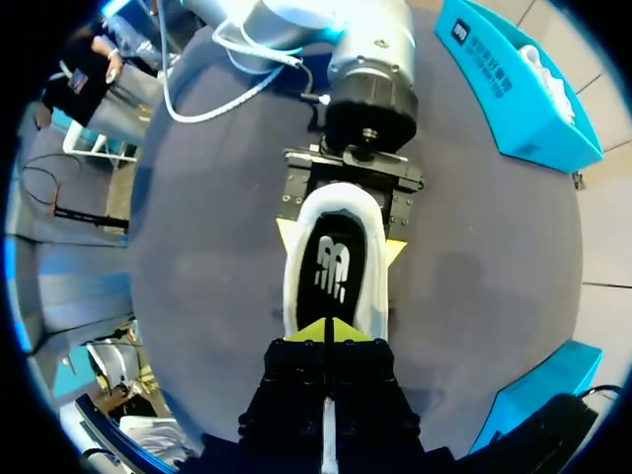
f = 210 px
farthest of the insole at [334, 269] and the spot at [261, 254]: The spot at [261, 254]
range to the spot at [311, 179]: 197 mm
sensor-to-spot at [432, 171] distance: 228 mm
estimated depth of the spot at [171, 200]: 240 mm
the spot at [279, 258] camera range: 230 mm
